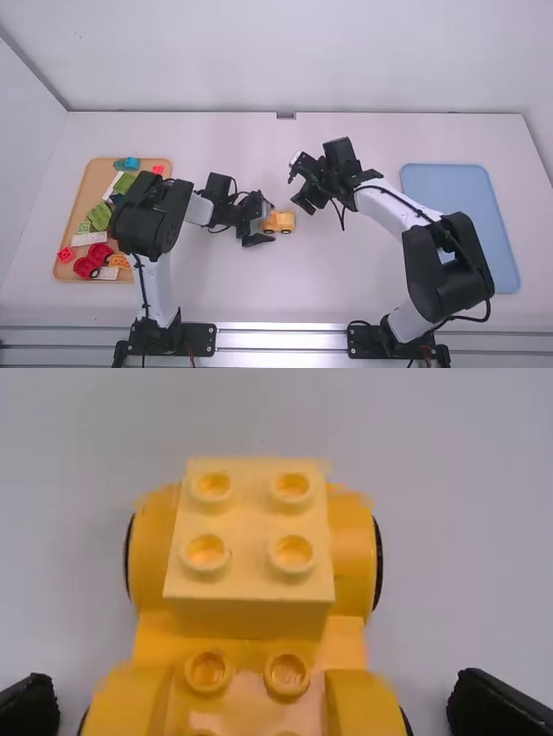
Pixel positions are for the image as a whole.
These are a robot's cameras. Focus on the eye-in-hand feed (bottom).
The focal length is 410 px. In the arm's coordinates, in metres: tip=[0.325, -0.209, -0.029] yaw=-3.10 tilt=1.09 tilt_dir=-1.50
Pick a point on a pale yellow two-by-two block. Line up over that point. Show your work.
Pale yellow two-by-two block: at (250, 542)
Spot straight below the gripper: (255, 694)
Error right in the picture ≈ 0.002 m
Error up in the picture ≈ 0.022 m
Picture right, in the arm's axes = (cos(yaw), sin(yaw)) = (cos(-3.10), sin(-3.10)) = (-0.999, -0.042)
Picture up, in the arm's axes = (-sin(yaw), cos(yaw)) = (0.042, -0.999)
Move = error right * picture right + error up * picture up = 0.002 * (-0.999, -0.042) + 0.022 * (0.042, -0.999) = (-0.001, -0.022) m
New position = tip + move = (0.325, -0.209) + (-0.001, -0.022) = (0.324, -0.231) m
Length of the move = sqrt((-0.001)^2 + (-0.022)^2) = 0.022 m
Already lined up (within 0.02 m)? 0.022 >= 0.02, so no
